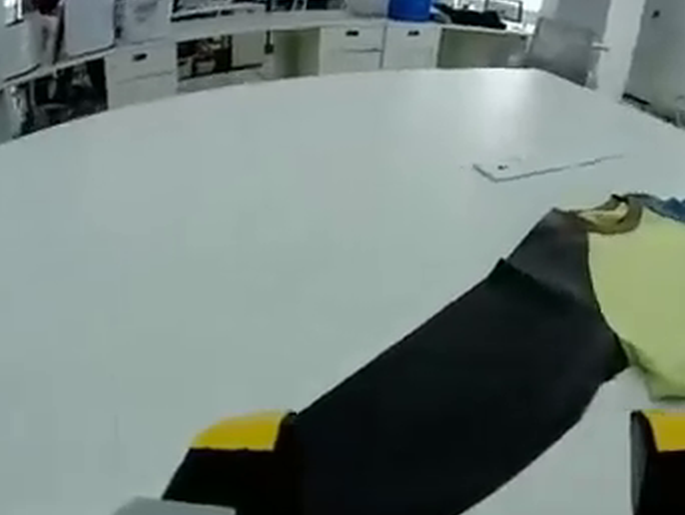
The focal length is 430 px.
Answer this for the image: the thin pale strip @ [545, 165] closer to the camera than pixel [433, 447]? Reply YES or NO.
NO
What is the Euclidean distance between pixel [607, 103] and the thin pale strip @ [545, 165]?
The distance from pixel [607, 103] to the thin pale strip @ [545, 165] is 57.4 cm.
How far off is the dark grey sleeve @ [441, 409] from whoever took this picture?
The z-distance from the camera to the dark grey sleeve @ [441, 409] is 24.4 cm.
